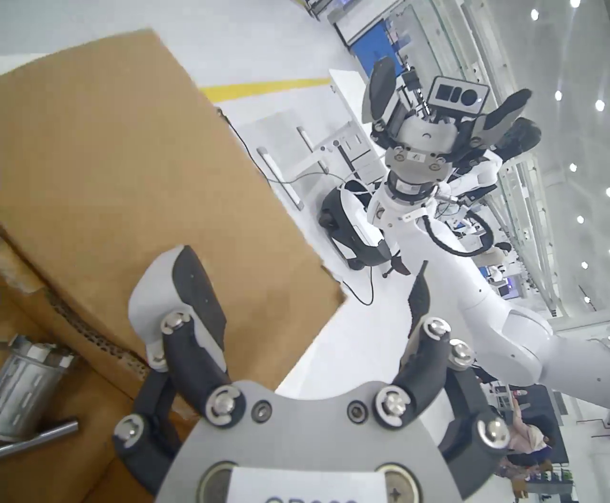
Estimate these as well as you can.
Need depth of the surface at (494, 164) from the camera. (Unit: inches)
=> Approximately 50.1 inches.
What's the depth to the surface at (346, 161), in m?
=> Its depth is about 2.753 metres.
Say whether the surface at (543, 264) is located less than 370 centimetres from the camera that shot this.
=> No.
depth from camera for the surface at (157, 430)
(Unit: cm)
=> It's roughly 6.5 centimetres from the lens.
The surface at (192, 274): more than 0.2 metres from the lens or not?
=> No.
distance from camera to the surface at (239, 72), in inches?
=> I'd say 64.9 inches.
